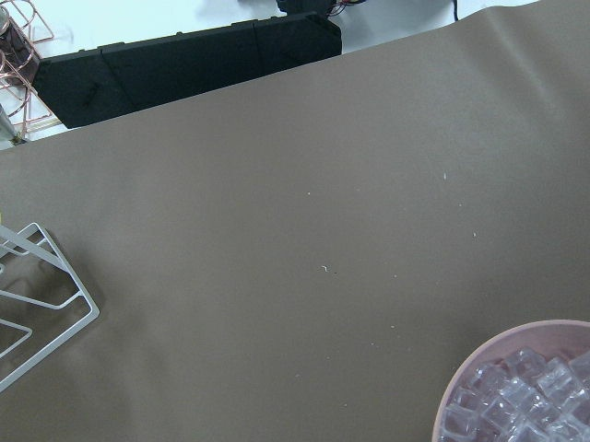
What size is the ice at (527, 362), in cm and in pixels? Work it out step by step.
Real span ≈ 2.9 cm
Edge pixels: (510, 374), (540, 354)
Apparent span = √((540 − 510)² + (374 − 354)²) = 36 px
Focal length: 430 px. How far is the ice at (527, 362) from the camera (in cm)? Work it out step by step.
Depth = focal length × real span ÷ apparent span = 430 × 2.9 ÷ 36 = 34.6 cm
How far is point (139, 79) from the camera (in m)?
0.546
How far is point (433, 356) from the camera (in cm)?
38.9
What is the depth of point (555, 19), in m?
0.539
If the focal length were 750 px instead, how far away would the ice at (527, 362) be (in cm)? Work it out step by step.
Depth = focal length × real span ÷ apparent span = 750 × 2.9 ÷ 36 = 60.4 cm
